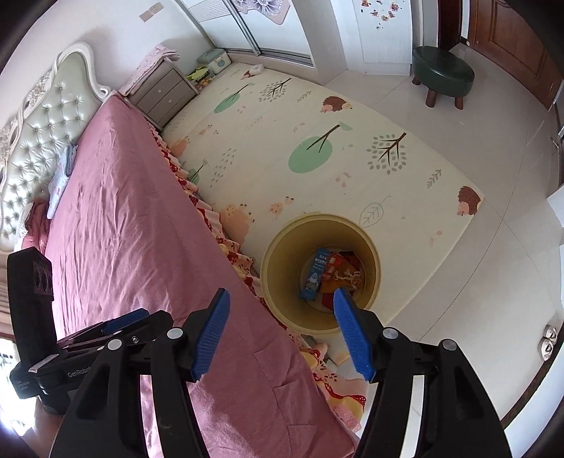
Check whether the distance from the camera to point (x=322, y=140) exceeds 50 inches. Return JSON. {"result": false}
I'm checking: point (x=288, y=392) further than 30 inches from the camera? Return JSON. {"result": false}
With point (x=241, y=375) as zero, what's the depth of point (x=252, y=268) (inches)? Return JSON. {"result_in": 21.1}
